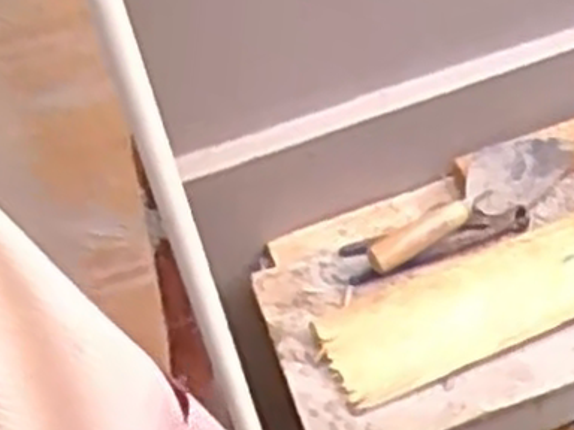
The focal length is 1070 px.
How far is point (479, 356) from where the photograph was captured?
112.4 cm

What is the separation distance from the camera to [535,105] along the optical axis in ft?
4.032

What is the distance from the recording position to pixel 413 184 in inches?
49.64

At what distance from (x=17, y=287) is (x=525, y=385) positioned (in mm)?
880

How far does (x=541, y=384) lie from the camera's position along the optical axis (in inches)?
43.46

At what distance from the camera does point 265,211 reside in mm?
1251

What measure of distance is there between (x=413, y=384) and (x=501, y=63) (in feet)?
1.252

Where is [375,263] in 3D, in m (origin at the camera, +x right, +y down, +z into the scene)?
(0.097, 0.053, 1.158)

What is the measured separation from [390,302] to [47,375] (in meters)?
0.856

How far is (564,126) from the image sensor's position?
1233 mm

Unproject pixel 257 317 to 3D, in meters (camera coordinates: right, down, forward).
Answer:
(-0.030, 0.113, 1.202)

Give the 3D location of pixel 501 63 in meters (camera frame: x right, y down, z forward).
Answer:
(0.246, -0.175, 1.207)

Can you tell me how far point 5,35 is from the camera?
0.772 meters

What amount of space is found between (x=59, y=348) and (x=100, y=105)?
51.2 centimetres

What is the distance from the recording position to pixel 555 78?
1.220 m

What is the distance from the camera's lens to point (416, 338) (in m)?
1.131
